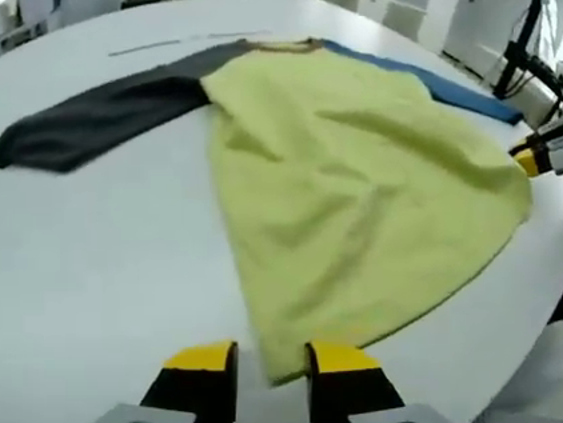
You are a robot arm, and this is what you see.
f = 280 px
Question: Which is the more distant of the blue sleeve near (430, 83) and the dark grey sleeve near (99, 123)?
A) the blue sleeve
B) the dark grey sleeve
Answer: A

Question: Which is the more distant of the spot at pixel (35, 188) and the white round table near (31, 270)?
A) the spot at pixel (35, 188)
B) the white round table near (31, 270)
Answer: A

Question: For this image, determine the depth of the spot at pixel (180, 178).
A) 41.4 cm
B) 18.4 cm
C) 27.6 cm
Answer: B

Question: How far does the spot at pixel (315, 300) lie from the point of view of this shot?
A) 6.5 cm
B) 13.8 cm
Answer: B

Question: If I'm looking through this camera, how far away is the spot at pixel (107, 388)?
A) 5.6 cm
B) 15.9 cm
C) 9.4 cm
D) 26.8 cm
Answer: C

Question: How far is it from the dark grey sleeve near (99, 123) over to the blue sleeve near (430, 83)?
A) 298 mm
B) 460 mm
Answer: B

